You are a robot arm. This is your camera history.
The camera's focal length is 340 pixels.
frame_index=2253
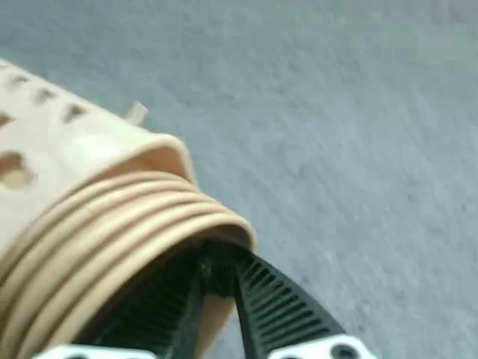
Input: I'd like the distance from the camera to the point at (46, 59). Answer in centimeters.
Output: In this image, the depth of the point at (46, 59) is roughly 19.5 cm.
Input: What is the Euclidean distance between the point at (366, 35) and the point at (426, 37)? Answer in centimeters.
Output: The real-world distance between the point at (366, 35) and the point at (426, 37) is approximately 5.4 cm.
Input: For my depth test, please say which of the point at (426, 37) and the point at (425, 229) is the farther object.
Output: Between the point at (426, 37) and the point at (425, 229), the object deeper in the scene is the point at (426, 37).
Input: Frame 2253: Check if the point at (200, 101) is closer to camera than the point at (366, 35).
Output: yes
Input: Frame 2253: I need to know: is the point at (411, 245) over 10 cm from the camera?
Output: yes
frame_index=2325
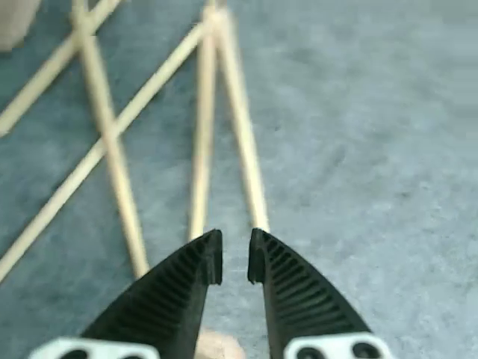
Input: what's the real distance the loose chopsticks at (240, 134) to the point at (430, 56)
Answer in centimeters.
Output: The Euclidean distance from the loose chopsticks at (240, 134) to the point at (430, 56) measures 10.4 cm.
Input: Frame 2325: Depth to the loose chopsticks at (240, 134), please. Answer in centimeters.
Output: The distance from the camera to the loose chopsticks at (240, 134) is 16.1 cm.
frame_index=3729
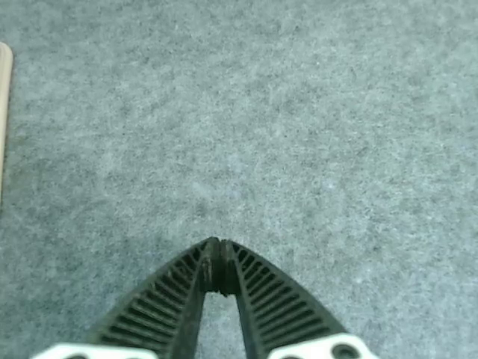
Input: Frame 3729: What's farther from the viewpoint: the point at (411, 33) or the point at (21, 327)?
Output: Of the point at (411, 33) and the point at (21, 327), the one with the larger depth is the point at (411, 33).
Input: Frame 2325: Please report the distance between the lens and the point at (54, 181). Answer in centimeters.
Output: Measured from the camera, the point at (54, 181) is 15.0 cm away.
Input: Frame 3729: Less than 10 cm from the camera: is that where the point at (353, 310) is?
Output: no
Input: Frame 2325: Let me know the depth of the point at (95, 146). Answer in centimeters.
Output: In camera coordinates, the point at (95, 146) has a depth of 15.0 cm.
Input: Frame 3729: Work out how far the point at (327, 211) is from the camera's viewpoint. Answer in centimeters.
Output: The point at (327, 211) is at a depth of 17.8 cm.
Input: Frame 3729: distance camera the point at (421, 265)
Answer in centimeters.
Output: The z-distance from the camera to the point at (421, 265) is 16.4 cm.
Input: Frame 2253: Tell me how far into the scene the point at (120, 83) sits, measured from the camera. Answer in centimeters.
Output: The z-distance from the camera to the point at (120, 83) is 19.9 cm.
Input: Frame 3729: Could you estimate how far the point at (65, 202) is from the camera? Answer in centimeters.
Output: From the lens, the point at (65, 202) is about 18.4 cm away.
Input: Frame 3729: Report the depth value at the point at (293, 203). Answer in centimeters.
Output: The point at (293, 203) has a depth from the camera of 18.0 cm.
